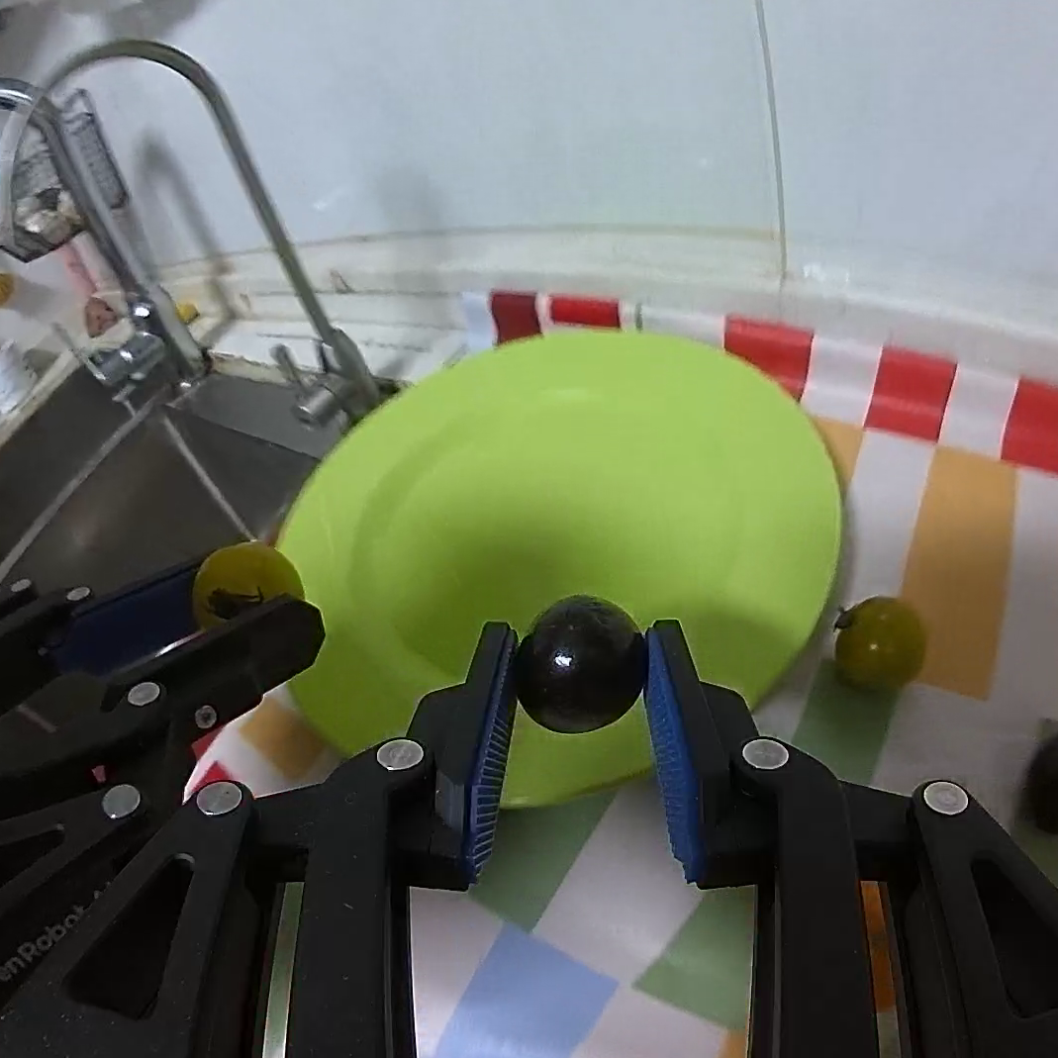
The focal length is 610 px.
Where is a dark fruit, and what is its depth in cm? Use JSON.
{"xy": [578, 675], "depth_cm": 10.9}
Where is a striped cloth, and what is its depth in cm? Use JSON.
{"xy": [1017, 585], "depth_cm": 17.2}
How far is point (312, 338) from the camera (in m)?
0.429
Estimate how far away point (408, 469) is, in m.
0.270
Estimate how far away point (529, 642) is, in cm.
11.6
